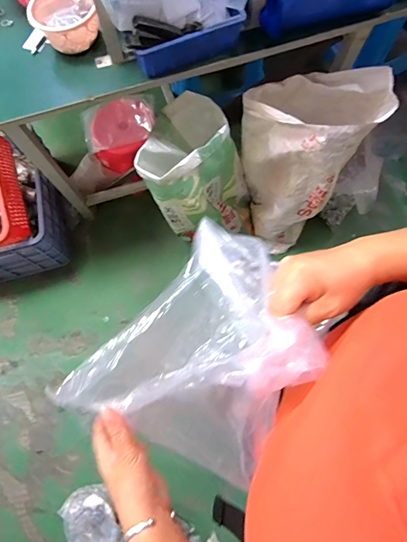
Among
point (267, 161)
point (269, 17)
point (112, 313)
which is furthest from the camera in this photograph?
point (112, 313)

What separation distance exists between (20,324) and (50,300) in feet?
0.446

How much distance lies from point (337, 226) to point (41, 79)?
109.1cm

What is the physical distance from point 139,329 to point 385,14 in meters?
0.862

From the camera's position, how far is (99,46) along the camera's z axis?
0.741 metres

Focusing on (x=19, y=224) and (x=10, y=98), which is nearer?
(x=10, y=98)

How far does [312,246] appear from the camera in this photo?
1.352m

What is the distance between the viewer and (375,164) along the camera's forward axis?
1.182 m

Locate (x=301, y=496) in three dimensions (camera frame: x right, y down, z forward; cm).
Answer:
(6.2, 14.3, 24.9)

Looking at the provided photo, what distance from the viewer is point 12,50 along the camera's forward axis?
748 mm

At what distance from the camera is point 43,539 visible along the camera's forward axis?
1153 mm

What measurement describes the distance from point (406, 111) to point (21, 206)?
149.2 cm

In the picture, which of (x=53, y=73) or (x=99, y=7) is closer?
(x=99, y=7)

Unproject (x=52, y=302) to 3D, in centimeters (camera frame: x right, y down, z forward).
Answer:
(-56.4, 11.2, 129.1)

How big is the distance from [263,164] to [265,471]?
2.764 ft

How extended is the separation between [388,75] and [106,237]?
1.052m

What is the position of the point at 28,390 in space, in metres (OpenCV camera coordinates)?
(-0.621, 0.417, 1.252)

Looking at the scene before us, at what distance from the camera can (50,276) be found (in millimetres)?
1314

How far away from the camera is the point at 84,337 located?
1.295 metres

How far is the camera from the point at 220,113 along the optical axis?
35.52 inches

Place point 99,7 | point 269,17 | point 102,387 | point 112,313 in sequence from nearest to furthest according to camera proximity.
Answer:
1. point 102,387
2. point 99,7
3. point 269,17
4. point 112,313

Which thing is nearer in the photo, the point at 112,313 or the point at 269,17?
the point at 269,17

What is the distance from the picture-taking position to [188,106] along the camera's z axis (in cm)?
99.2
